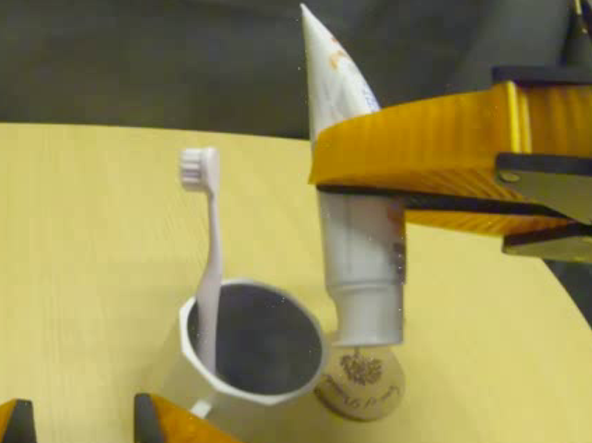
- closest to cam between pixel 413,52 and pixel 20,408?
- Pixel 20,408.
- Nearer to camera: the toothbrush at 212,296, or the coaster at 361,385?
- The toothbrush.
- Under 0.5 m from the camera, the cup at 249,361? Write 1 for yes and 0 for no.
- 1
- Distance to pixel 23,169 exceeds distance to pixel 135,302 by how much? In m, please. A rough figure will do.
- 0.07 m.
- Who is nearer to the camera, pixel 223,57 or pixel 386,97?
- Pixel 223,57.
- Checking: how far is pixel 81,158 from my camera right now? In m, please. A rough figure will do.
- 0.46 m.
